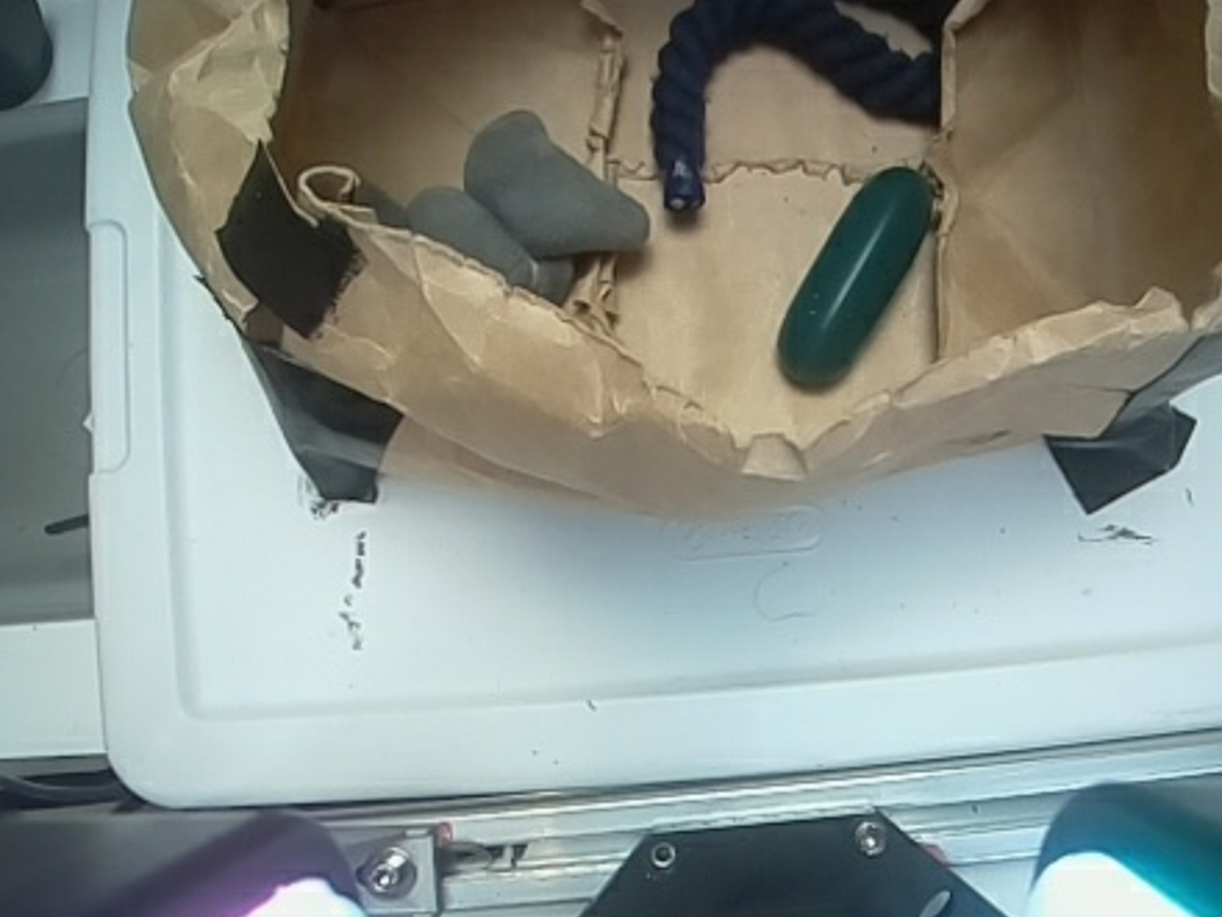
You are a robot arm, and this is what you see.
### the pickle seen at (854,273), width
My estimate is 2.7 cm.

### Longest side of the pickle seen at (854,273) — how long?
Looks like 7.5 cm.

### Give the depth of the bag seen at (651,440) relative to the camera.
Roughly 15.9 cm.

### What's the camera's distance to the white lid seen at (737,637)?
28.1 cm, roughly.

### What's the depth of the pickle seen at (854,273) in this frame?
The camera is 27.0 cm from the pickle seen at (854,273).

